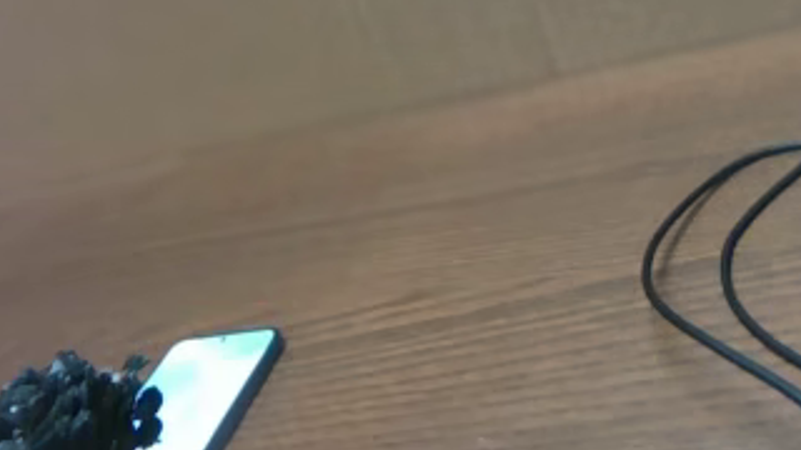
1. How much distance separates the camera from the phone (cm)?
43.5 cm
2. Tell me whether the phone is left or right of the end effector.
Left
